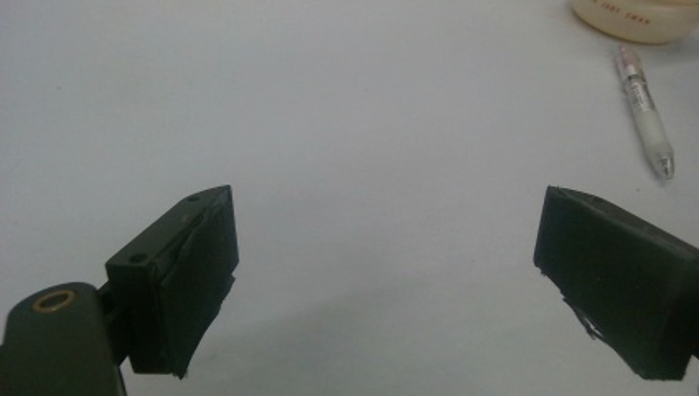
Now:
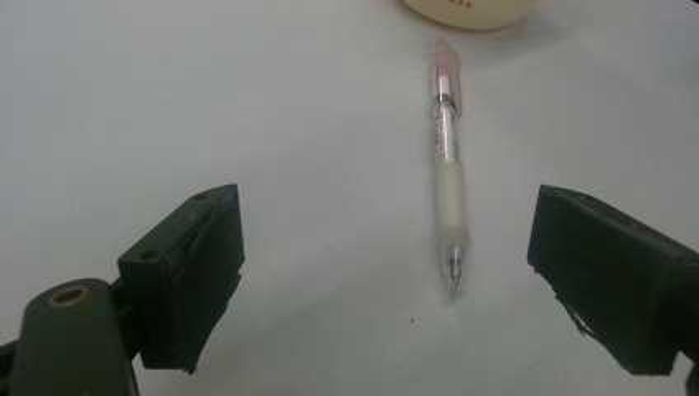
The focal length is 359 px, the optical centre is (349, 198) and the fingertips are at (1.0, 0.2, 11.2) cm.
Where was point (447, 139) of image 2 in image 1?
[644, 99]
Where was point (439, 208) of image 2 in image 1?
[643, 136]
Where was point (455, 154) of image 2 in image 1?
[652, 107]
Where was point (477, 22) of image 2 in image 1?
[650, 36]
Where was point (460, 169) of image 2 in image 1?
[656, 116]
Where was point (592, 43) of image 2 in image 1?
out of view
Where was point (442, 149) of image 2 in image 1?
[641, 104]
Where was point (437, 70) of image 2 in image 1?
[624, 62]
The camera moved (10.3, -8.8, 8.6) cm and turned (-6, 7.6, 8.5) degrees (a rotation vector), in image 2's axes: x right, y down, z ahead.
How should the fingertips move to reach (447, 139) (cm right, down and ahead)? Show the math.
In image 1: (644, 99)
Lens distortion: small
Without the rotation = (644, 99) rotated by (6, -7.6, -8.5) degrees = (562, 31)
Parallax in x = 562 − 447 = 115 px
Pixels from centre = 562 − 349 = 213 px
Depth = (focal length × move right − pixels from centre × move ahead) ÷ parallax = (359 × 10.3 − 213 × 8.6) ÷ 115 = (3697.7 − 1831.8) ÷ 115 = 1865.9 ÷ 115 = 16.2 cm
Right of the camera = (x − centre x) × depth ÷ focal length = (447 − 349) × 16.2 ÷ 359 = 4.4 cm
Down from the camera = (y − centre y) × depth ÷ focal length = (139 − 198) × 16.2 ÷ 359 = -2.7 cm
From the fingertips = (right, down, depth) − fingertips = (4.4, -2.7, 16.2) − (1.0, 0.2, 11.2) = (3.4, -2.9, 5.0) cm
If I closed now, would that point be between the fingertips? no
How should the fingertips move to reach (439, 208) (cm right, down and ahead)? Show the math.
In image 1: (643, 136)
Lens distortion: small
Without the rotation = (643, 136) rotated by (6, -7.6, -8.5) degrees = (564, 67)
Parallax in y = 67 − 208 = -141 px
Pixels from centre = 67 − 198 = -131 px
Depth = (focal length × move down − pixels from centre × move ahead) ÷ parallax = (359 × (-8.8) − (-131) × 8.6) ÷ (-141) = (-3159.2 − (-1126.6)) ÷ (-141) = -2032.6 ÷ (-141) = 14.4 cm
Right of the camera = (x − centre x) × depth ÷ focal length = (439 − 349) × 14.4 ÷ 359 = 3.6 cm
Down from the camera = (y − centre y) × depth ÷ focal length = (208 − 198) × 14.4 ÷ 359 = 0.4 cm
From the fingertips = (right, down, depth) − fingertips = (3.6, 0.4, 14.4) − (1.0, 0.2, 11.2) = (2.6, 0.2, 3.2) cm
If I closed now, would that point be between the fingertips? no
